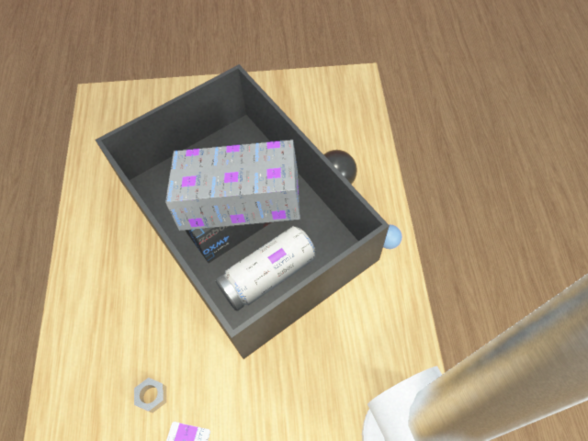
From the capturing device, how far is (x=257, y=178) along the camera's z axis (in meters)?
0.685

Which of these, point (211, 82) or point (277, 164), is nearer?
point (277, 164)

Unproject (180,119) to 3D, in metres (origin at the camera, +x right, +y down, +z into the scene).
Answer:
(-0.188, -0.167, 0.850)

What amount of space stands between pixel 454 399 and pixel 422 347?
0.942 feet

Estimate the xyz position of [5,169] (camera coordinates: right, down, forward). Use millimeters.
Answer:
(-1067, -189, 1930)

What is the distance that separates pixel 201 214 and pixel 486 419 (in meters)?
0.441

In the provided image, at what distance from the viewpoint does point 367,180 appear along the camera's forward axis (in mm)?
872

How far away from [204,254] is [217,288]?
5.8 centimetres

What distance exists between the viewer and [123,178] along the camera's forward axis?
74.5cm

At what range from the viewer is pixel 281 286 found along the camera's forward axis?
78.3 centimetres

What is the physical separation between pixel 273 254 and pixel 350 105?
368 mm

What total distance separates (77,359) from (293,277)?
332 mm

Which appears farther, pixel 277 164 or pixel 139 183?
pixel 139 183

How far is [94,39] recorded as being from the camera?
2240 millimetres

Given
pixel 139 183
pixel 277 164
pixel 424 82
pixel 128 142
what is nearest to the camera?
pixel 277 164

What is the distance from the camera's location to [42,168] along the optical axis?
75.87 inches

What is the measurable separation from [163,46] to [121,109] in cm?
138.3

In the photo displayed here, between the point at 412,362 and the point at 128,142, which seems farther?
the point at 128,142

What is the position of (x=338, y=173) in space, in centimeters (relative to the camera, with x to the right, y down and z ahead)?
(6.6, -6.9, 73.8)

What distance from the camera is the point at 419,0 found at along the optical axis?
7.583 feet

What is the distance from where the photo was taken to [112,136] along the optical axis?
30.99 inches

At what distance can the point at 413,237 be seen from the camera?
817mm

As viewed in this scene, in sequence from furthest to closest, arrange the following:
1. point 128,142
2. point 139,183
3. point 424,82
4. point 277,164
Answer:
point 424,82, point 139,183, point 128,142, point 277,164
